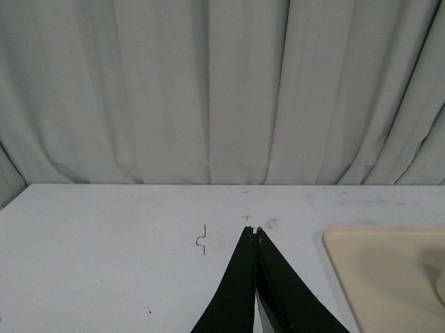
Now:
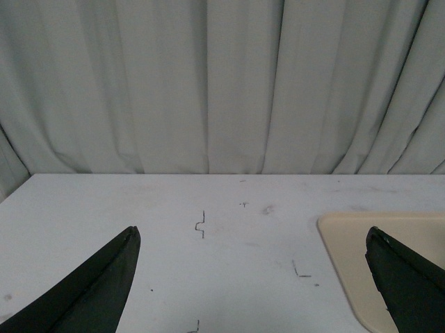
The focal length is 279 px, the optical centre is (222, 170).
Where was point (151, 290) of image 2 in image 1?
[150, 312]
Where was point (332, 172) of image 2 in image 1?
[337, 183]
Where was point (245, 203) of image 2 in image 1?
[247, 216]
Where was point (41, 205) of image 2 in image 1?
[37, 218]
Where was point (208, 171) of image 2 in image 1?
[209, 182]
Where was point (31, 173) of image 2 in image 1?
[28, 184]
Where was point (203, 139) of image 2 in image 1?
[204, 149]
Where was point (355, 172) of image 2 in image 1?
[361, 183]
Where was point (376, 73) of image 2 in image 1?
[384, 82]
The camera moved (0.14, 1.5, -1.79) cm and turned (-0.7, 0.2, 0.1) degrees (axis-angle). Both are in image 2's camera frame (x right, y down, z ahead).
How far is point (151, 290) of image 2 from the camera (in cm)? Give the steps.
Same point in image 1: (150, 312)
Lens distortion: small
With the camera's turn undone = (150, 312) rotated by (0.7, -0.2, -0.1) degrees = (150, 308)
Shift in y = 308 - 290 = 18 px
Pixels from centre = 308 - 170 = 138 px
Depth = (focal length * move down - pixels from centre * move ahead) / shift = (279 * 1.5 - 138 * (-1.79)) / 18 = (418.5 - (-247.02)) / 18 = 665.52 / 18 = 37.0 cm
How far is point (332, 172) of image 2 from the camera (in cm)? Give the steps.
Same point in image 1: (337, 183)
Lens distortion: small
With the camera's turn undone = (337, 183) rotated by (0.7, -0.2, -0.1) degrees = (336, 179)
Shift in y = 179 - 172 = 7 px, too small to triangulate
Depth: about 62.7 cm
